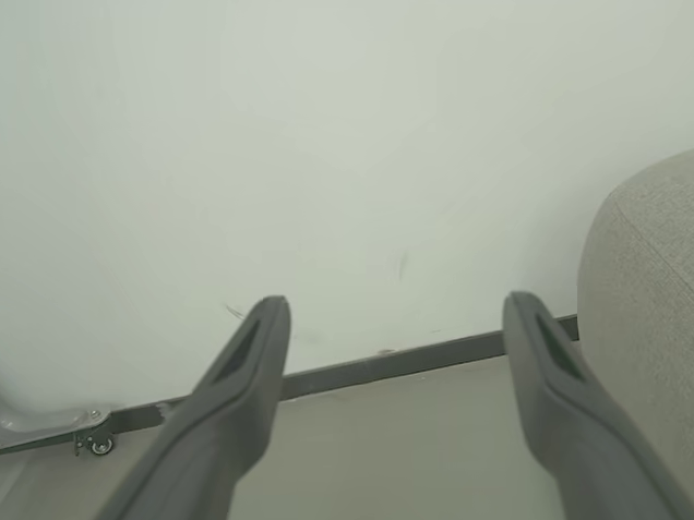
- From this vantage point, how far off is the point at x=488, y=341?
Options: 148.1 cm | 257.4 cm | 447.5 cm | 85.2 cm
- 85.2 cm
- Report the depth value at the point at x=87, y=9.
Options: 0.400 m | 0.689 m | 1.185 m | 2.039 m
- 0.689 m
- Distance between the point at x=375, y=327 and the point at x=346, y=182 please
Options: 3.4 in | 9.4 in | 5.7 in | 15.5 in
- 9.4 in
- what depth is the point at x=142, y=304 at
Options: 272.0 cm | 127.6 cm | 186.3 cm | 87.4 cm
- 87.4 cm
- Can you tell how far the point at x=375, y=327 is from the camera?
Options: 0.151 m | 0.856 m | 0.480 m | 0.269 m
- 0.856 m
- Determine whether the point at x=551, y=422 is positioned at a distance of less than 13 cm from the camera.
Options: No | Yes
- Yes
